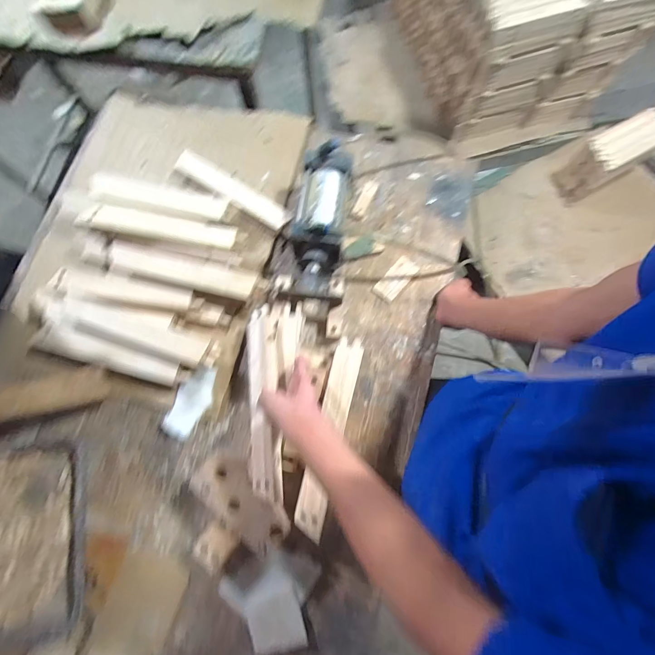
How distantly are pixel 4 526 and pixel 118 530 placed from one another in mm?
217

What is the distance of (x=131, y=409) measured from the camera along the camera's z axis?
0.645m

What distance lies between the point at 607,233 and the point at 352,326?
140.2 centimetres

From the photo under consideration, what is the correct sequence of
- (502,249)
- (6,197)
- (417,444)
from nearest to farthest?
(417,444) < (502,249) < (6,197)

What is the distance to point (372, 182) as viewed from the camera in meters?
0.735

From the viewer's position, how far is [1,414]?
579 mm

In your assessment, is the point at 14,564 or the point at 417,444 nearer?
the point at 417,444

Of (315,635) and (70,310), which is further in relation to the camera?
(70,310)

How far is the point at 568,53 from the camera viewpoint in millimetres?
1279

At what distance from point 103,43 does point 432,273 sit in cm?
92.0

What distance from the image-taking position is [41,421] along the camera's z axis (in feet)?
2.003

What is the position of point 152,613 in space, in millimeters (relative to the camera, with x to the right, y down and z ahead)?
(-288, 470, 562)

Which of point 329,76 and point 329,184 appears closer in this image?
point 329,184

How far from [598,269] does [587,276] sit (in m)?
0.059

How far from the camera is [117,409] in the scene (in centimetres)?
63.8

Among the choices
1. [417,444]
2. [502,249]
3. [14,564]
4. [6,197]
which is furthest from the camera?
[6,197]

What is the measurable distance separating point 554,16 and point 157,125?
1303mm

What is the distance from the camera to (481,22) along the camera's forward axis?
1233mm

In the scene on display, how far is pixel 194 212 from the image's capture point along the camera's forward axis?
0.689 meters

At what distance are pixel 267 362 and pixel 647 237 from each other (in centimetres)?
171.2

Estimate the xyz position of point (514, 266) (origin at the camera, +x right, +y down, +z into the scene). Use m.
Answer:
(0.756, -0.245, 1.381)

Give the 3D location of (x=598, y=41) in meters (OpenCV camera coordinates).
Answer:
(1.001, -1.060, 1.264)

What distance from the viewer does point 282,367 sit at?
58.8 centimetres
